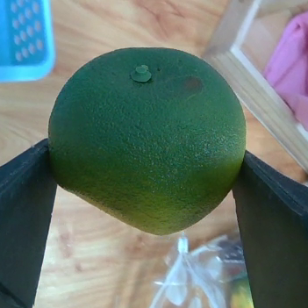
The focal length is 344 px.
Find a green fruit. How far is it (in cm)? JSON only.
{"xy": [146, 140], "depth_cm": 10.5}
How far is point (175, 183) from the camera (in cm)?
10.6
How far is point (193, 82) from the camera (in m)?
0.115
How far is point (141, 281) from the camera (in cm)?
39.2
